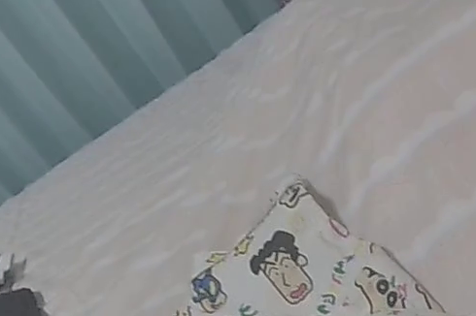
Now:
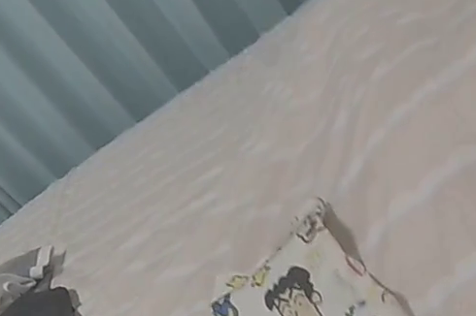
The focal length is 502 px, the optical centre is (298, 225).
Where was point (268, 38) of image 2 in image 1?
[229, 52]
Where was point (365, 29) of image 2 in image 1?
[333, 28]
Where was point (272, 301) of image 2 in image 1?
[258, 266]
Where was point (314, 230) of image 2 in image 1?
[297, 196]
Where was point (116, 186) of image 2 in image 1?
[77, 195]
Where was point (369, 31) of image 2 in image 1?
[337, 29]
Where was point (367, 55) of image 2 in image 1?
[337, 48]
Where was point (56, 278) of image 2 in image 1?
[19, 282]
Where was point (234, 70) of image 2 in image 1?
[195, 83]
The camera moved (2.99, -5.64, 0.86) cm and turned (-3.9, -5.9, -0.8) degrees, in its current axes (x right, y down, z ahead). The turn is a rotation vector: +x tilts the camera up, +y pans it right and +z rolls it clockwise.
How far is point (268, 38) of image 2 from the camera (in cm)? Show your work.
Match in image 1: (229, 52)
Lens distortion: too large to triangulate
Depth by eye: about 117.2 cm
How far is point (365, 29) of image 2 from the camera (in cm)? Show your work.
Match in image 1: (333, 28)
Lens distortion: too large to triangulate
Depth by eye: about 59.1 cm
